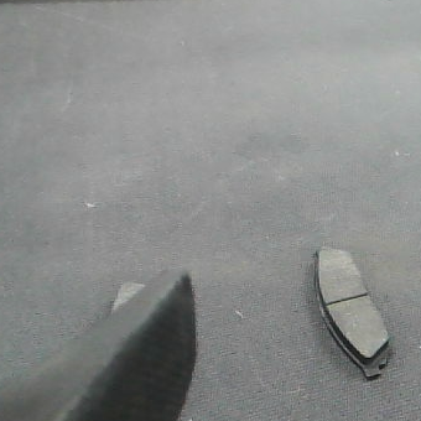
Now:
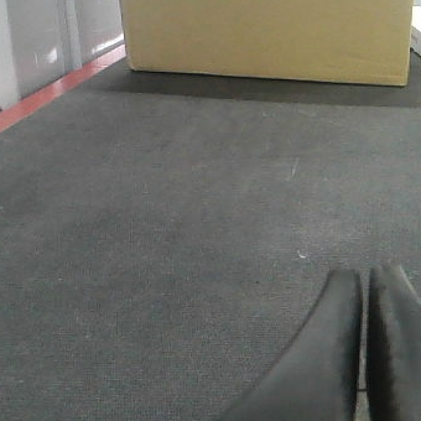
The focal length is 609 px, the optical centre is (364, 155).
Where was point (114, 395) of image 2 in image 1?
out of view
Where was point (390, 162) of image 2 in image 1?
[173, 75]
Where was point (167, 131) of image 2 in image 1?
out of view
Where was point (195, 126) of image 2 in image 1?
out of view
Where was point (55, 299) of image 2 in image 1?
out of view
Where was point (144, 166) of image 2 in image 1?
out of view
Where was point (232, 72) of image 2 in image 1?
out of view
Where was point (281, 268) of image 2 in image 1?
[70, 220]
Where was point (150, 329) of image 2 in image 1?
out of view
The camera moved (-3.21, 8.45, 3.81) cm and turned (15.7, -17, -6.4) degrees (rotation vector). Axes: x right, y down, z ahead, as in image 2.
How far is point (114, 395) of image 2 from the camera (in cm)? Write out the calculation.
In image 1: out of view, so can't triangulate
Estimated depth ≈ 33.9 cm
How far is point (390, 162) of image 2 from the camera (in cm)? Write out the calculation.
In image 1: (173, 75)
Lens distortion: small
With the camera's turn undone = (173, 75) rotated by (-15.7, 17, 6.4) degrees = (361, 234)
Shift in y = 234 − 162 = 72 px
Pixels from centre = 234 − 155 = 79 px
Depth = (focal length × move down − pixels from centre × move ahead) ÷ shift = (609 × 8.45 − 79 × 3.81) ÷ 72 = (5146.05 − 300.99) ÷ 72 = 4845.06 ÷ 72 = 67.3 cm
